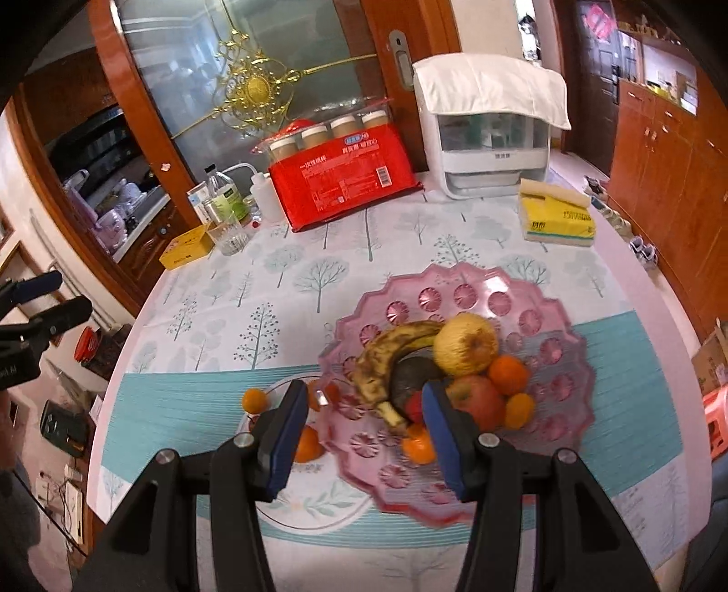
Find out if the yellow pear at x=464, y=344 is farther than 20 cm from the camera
yes
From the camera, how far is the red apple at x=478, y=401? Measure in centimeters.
22.7 cm
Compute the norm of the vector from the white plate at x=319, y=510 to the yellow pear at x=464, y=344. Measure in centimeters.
23.6 cm
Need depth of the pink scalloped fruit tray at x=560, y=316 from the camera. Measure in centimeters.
24.4 cm
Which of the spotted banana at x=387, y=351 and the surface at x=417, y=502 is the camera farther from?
the spotted banana at x=387, y=351
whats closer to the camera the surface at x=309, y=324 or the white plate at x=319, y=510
the white plate at x=319, y=510
